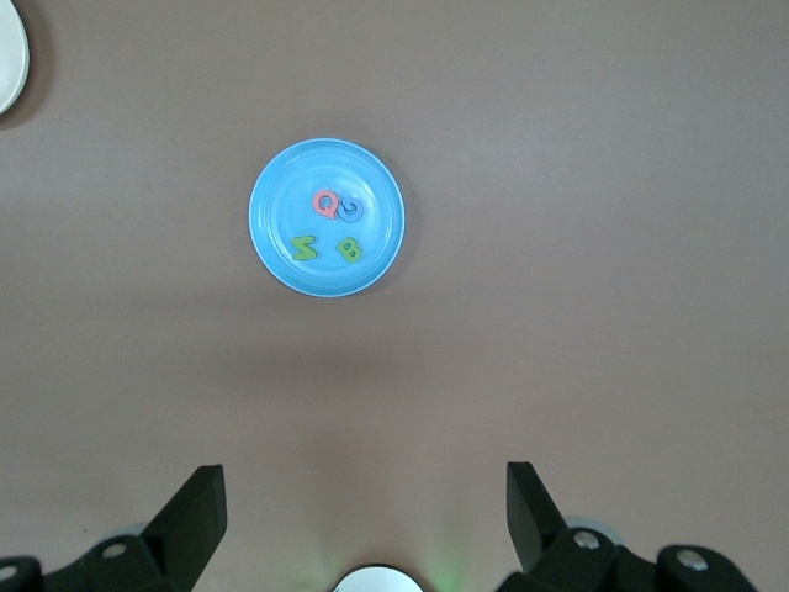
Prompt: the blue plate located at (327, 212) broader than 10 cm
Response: yep

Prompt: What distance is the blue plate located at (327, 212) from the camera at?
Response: ~0.615 m

